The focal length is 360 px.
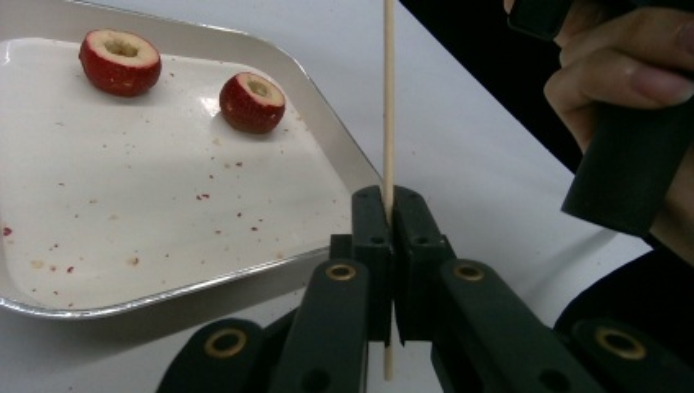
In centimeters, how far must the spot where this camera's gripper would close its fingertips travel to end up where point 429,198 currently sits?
12.2

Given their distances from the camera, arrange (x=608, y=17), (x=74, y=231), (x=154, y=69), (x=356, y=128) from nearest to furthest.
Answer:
(x=74, y=231) < (x=608, y=17) < (x=154, y=69) < (x=356, y=128)

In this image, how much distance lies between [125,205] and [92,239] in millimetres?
17

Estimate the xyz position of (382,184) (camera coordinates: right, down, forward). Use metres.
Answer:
(0.018, -0.007, 0.184)

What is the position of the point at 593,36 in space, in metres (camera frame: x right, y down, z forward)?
(0.091, -0.059, 0.131)

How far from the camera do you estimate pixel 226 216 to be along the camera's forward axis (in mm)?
143

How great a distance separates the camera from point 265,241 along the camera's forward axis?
14.4 centimetres

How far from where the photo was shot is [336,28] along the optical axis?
345 mm

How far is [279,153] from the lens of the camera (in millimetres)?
183

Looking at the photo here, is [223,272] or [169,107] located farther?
[169,107]

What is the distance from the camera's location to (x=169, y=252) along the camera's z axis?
0.122 m

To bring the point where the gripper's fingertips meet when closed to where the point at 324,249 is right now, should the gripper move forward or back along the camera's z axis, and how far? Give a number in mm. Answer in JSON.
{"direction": "forward", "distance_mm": 23}

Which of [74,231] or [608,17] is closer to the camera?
[74,231]

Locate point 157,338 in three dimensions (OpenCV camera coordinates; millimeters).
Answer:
(-57, 43, 107)

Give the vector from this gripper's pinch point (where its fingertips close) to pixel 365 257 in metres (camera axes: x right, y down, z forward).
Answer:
(-0.006, 0.005, -0.038)

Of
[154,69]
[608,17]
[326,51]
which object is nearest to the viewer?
[608,17]

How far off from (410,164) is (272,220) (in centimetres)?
12.2

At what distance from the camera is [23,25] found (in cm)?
15.0

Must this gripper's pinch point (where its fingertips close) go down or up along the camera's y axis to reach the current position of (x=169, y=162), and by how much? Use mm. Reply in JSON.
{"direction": "up", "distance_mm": 21}

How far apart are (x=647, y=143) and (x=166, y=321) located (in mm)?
166

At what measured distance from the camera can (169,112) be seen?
164 mm

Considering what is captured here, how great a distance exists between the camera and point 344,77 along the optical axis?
28.3 cm

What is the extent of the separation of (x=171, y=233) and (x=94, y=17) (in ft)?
0.385

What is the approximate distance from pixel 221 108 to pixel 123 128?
0.146 ft

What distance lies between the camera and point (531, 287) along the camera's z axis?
0.217 meters

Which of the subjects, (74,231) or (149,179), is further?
(149,179)

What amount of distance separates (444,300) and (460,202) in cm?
18.8
